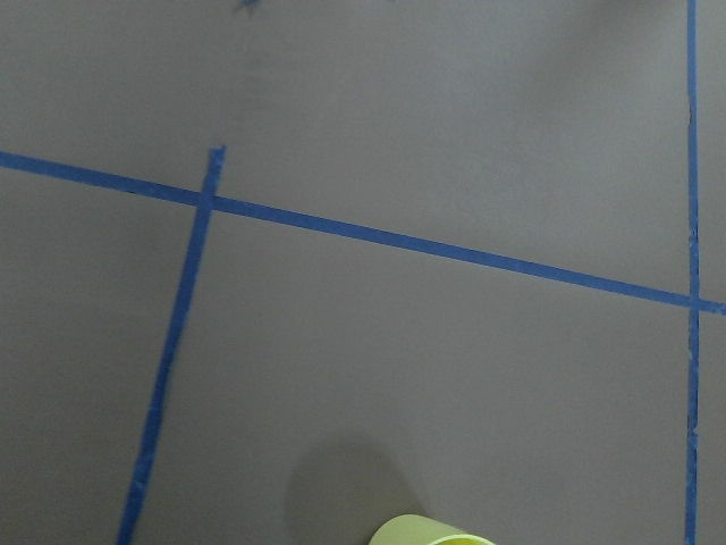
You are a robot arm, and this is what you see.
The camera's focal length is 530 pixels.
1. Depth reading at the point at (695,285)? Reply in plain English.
The z-distance from the camera to the point at (695,285) is 43.6 cm.
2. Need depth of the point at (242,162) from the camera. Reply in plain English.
The point at (242,162) sits 35.5 cm from the camera.
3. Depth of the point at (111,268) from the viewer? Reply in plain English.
The distance between the lens and the point at (111,268) is 32.4 cm.
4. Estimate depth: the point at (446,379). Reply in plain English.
The point at (446,379) is at a depth of 36.8 cm.
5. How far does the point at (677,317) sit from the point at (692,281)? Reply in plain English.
Taking depth into account, the point at (692,281) and the point at (677,317) are 3.6 cm apart.
